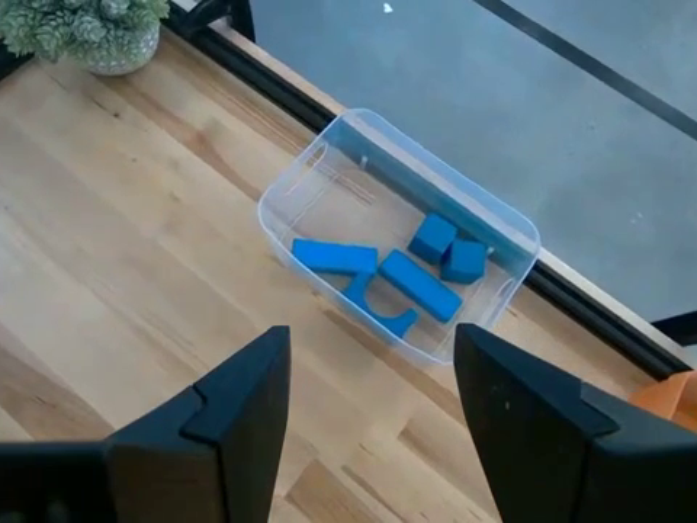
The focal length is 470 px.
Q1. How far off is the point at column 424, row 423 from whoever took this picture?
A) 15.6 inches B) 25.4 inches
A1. A) 15.6 inches

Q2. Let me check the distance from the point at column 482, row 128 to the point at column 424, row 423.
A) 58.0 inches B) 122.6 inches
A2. A) 58.0 inches

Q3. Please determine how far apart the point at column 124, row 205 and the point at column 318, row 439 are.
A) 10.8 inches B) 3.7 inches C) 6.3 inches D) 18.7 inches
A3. A) 10.8 inches

